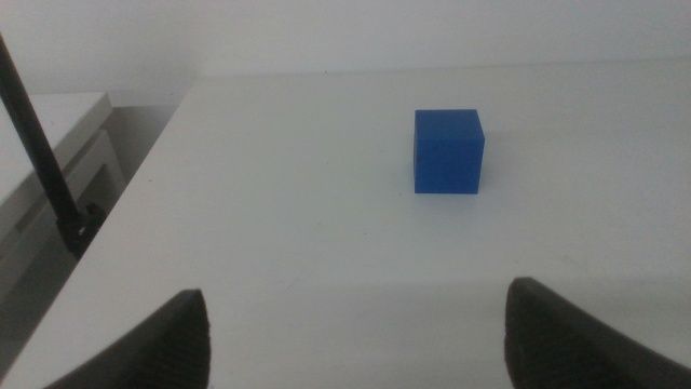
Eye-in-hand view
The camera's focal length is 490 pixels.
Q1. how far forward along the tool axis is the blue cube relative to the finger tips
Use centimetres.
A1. 24.3

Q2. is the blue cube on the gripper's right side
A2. yep

